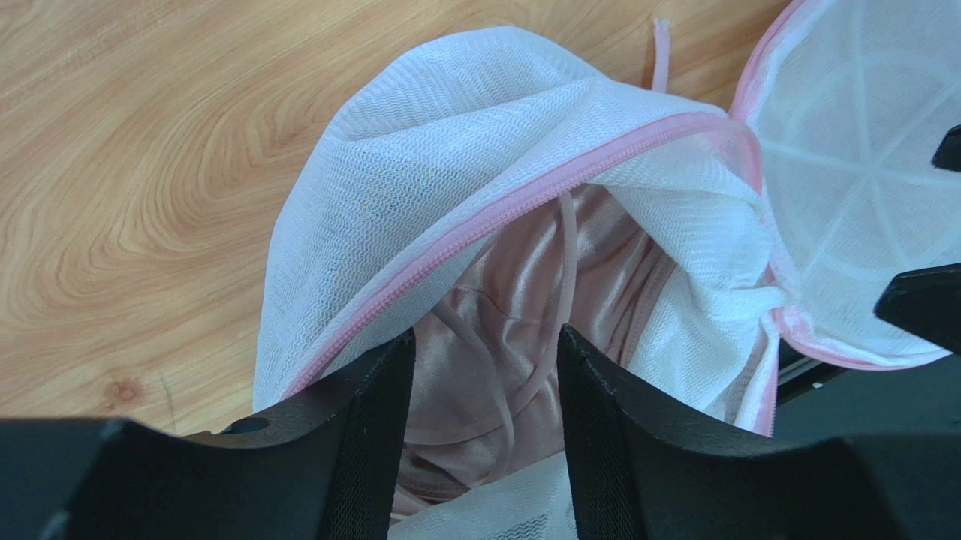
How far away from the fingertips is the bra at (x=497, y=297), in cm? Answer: roughly 2.7 cm
